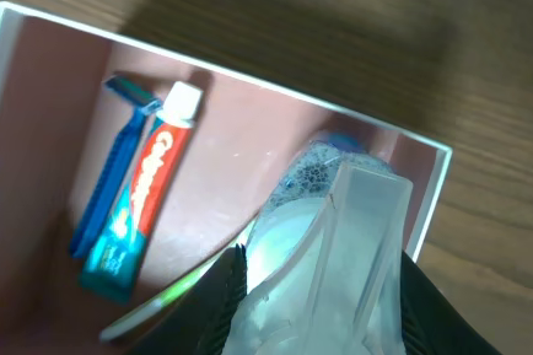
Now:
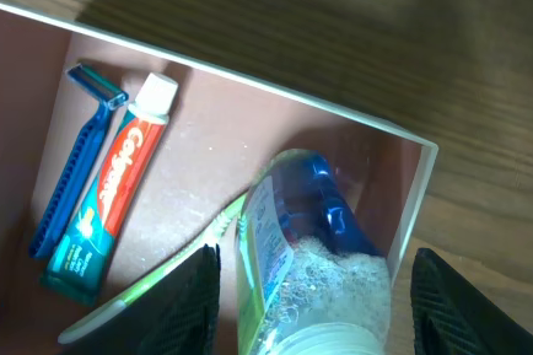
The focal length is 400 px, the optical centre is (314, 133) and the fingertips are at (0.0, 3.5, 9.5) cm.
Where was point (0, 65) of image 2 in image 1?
[56, 75]
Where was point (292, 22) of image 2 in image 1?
[317, 40]
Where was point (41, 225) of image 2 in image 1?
[80, 225]
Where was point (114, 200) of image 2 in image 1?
[146, 201]
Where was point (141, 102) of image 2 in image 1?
[168, 108]
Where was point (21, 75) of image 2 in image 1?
[70, 84]
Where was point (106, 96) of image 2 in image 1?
[141, 103]
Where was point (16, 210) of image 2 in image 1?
[54, 212]
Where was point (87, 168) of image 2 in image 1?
[122, 172]
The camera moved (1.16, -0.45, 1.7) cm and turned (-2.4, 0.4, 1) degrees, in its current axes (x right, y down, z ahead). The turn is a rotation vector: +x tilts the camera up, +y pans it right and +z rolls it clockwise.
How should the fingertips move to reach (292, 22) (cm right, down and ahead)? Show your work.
Same point in image 1: (317, 40)
Lens distortion: small
Corrected for the turn = (317, 40) rotated by (2.4, -0.4, -1) degrees = (312, 22)
Shift in x = 312 - 292 = 20 px
Pixels from centre = 312 - 314 = -2 px
Depth = (focal length * move right - pixels from centre * move ahead) / shift = (400 * 1.16 - (-2) * 1.7) / 20 = (464 - (-3.4)) / 20 = 467.4 / 20 = 23.4 cm
Right of the camera = (x - centre x) * depth / focal length = (292 - 314) * 23.4 / 400 = -1.3 cm
Down from the camera = (y - centre y) * depth / focal length = (22 - 133) * 23.4 / 400 = -6.5 cm
Offset = (right, down, depth) - fingertips = (-1.3, -6.5, 23.4) - (0.0, 3.5, 9.5) = (-1.3, -10.0, 13.9) cm
Between the fingers? no
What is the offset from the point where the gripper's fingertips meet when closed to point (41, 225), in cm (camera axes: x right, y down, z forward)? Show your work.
Same point in image 1: (80, 225)
Lens distortion: small
Corrected for the turn = (80, 225) rotated by (2.4, -0.4, -1) degrees = (80, 212)
Shift in x = 80 - 41 = 39 px
Pixels from centre = 80 - 314 = -234 px
Depth = (focal length * move right - pixels from centre * move ahead) / shift = (400 * 1.16 - (-234) * 1.7) / 39 = (464 - (-397.8)) / 39 = 861.8 / 39 = 22.1 cm
Right of the camera: about -15.3 cm
Down from the camera: about 5.2 cm
Offset = (right, down, depth) - fingertips = (-15.3, 5.2, 22.1) - (0.0, 3.5, 9.5) = (-15.3, 1.7, 12.6) cm
Between the fingers? no
